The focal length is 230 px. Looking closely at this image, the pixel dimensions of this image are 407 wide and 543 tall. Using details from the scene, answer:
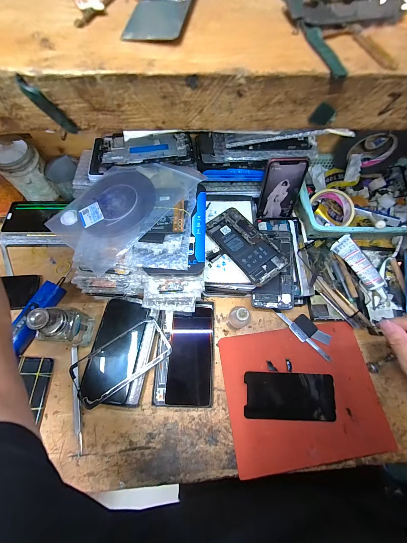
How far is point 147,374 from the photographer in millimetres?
387

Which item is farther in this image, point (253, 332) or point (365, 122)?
point (253, 332)

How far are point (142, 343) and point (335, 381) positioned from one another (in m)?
0.333

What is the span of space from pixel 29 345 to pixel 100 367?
0.144 meters

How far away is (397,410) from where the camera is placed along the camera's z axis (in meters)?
0.377

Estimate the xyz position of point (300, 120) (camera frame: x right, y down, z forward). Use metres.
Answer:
(0.034, -0.053, 0.082)

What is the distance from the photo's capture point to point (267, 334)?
42.5 cm

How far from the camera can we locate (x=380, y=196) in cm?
50.5

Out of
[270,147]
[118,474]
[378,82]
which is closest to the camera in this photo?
[378,82]

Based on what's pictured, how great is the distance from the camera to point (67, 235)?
0.343 metres

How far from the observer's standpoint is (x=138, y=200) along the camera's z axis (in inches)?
13.63

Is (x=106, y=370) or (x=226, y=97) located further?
(x=106, y=370)

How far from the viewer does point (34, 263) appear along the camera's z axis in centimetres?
45.7

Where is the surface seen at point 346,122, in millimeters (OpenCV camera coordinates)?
(52, -54, 83)

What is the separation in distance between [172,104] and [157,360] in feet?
1.207

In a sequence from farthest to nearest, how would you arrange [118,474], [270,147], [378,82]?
[270,147]
[118,474]
[378,82]

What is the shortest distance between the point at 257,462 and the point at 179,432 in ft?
0.407

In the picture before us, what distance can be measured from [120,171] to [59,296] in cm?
25.3

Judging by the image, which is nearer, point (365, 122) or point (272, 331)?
point (365, 122)

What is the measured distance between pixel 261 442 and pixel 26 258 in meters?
0.541

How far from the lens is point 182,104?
0.074 metres

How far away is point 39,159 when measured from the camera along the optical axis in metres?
0.431

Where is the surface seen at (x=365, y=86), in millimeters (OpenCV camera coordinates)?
(51, -58, 72)
